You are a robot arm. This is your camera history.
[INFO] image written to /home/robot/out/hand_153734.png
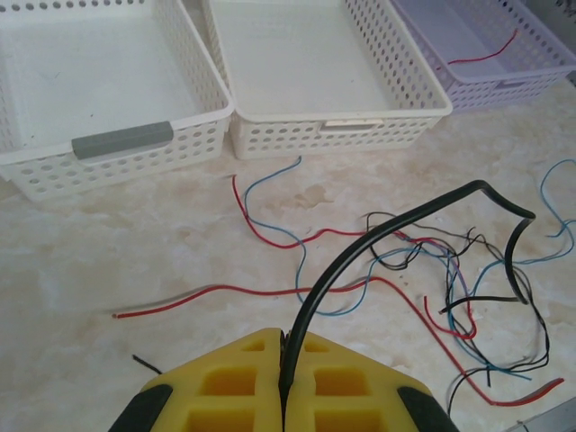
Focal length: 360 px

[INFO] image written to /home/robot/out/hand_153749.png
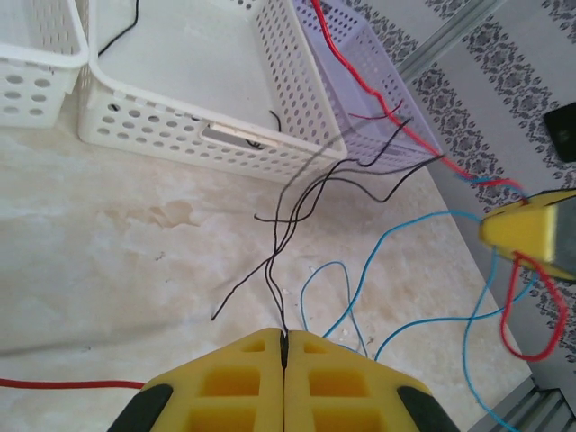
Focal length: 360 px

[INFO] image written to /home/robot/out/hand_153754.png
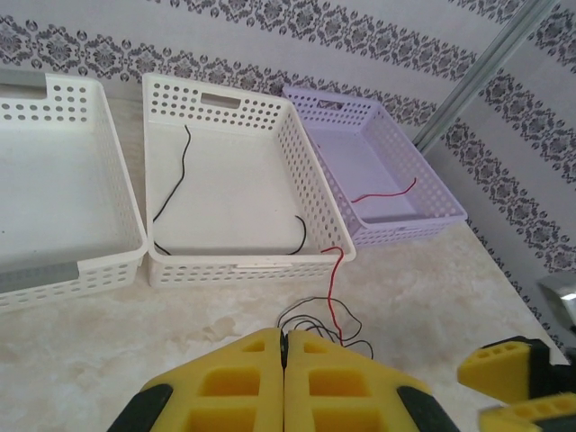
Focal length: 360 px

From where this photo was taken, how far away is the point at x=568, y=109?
26.0 inches

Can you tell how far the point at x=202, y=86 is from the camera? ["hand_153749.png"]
16.2 inches

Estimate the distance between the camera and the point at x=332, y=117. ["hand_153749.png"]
15.8 inches

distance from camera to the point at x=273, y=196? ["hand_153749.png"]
15.8 inches

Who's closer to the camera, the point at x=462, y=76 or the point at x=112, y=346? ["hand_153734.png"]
The point at x=112, y=346

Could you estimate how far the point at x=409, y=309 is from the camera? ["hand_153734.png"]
14.2 inches

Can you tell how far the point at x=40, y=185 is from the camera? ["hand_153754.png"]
17.2 inches

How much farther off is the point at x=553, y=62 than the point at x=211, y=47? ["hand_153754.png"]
4.0 inches

